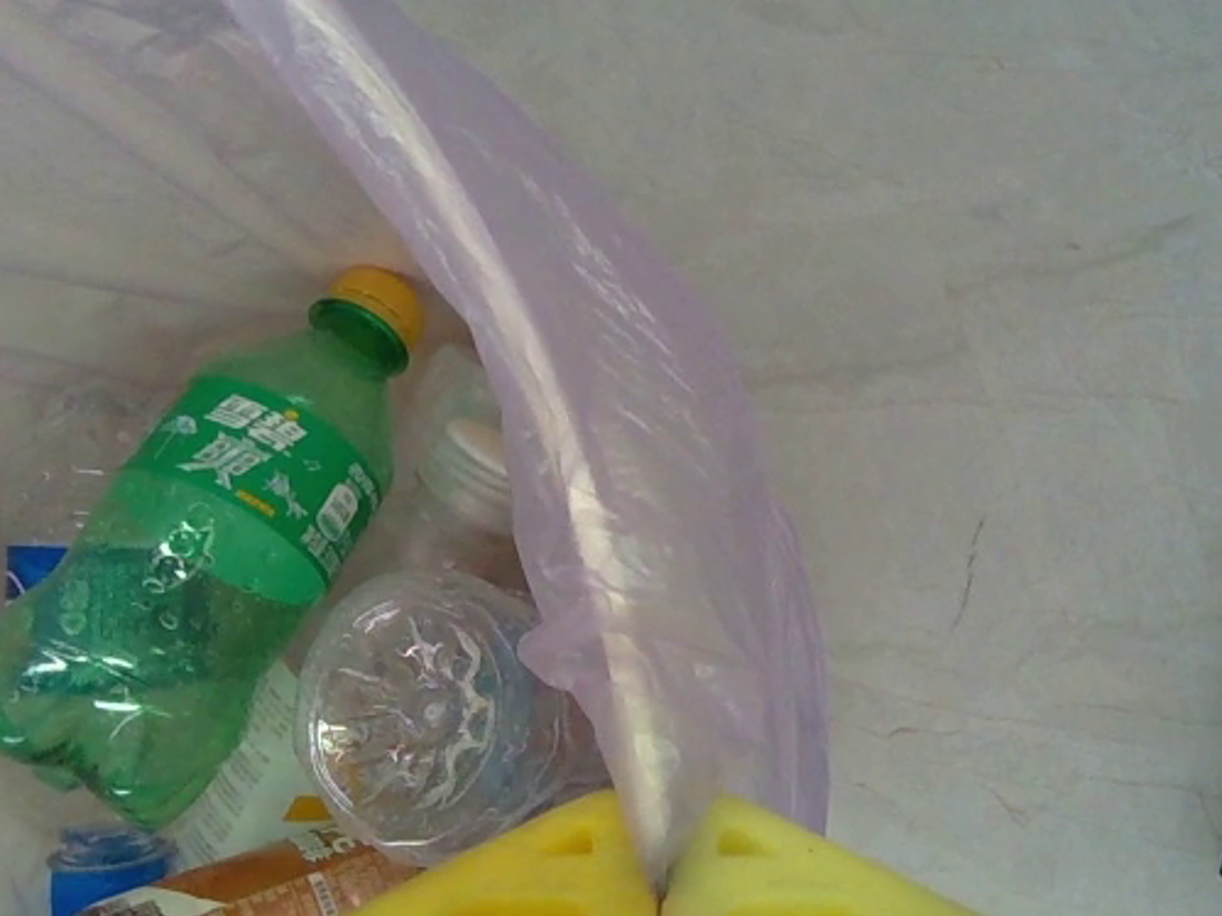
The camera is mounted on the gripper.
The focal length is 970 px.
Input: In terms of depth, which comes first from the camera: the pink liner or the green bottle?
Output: pink liner
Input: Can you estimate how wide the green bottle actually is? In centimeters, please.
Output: 5.2
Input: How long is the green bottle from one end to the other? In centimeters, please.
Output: 15.1
